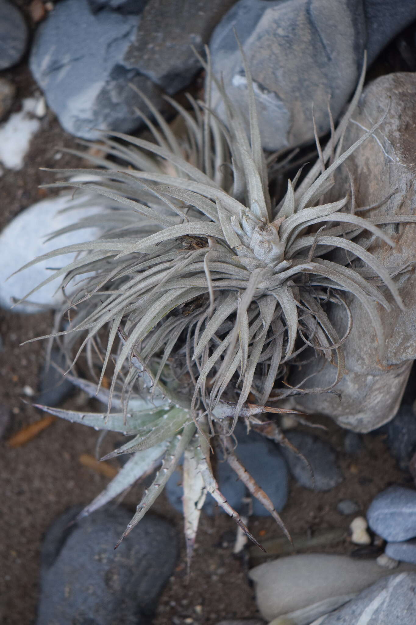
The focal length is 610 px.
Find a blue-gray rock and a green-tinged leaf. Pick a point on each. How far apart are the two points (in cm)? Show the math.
Blue-gray rock: at (234, 489), depth ≈ 37.5 cm
Green-tinged leaf: at (192, 497), depth ≈ 30.8 cm
Offset across the image ≈ 2.9 cm
Depth offset = 37.5 - 30.8 = 6.7 cm
Distance = sqrt(offset across the image^2 + depth offset^2) = sqrt(2.9^2 + 6.7^2) = 7.3 cm
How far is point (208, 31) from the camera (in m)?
0.38
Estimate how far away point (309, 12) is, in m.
0.33
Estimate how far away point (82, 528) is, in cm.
38.5
